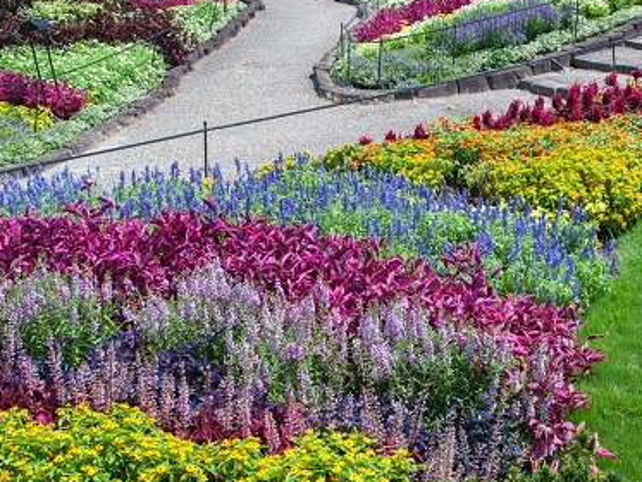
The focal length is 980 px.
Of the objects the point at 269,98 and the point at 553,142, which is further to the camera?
the point at 269,98

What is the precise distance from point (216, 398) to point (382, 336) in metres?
0.82

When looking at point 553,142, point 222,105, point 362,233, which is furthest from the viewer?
point 222,105

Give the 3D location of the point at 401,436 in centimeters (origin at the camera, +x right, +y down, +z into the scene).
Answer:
(34, 81, 410)

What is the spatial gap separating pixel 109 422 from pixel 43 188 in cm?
390

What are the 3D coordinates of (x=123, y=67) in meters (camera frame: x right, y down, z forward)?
(-2.61, -2.28, 12.72)

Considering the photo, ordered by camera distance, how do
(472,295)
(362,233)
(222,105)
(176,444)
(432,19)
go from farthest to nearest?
(432,19)
(222,105)
(362,233)
(472,295)
(176,444)

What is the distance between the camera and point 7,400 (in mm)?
4355

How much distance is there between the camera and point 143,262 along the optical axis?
5395 mm

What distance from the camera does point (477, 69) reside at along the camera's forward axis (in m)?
12.6

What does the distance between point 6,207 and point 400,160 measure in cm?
301

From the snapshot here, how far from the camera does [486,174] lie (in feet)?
24.0

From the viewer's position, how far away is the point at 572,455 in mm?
3585

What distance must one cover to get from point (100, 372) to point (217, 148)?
218 inches

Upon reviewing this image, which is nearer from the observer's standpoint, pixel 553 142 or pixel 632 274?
pixel 632 274

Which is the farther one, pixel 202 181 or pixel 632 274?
pixel 202 181

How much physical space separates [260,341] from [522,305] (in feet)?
4.96

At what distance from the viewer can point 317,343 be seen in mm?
4593

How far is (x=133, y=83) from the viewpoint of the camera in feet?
41.0

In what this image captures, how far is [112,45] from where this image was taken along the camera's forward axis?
13.9m

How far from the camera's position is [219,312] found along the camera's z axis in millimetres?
4735

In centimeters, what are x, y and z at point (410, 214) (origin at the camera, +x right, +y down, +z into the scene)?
(60, -18, 652)

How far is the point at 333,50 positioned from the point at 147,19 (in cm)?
286
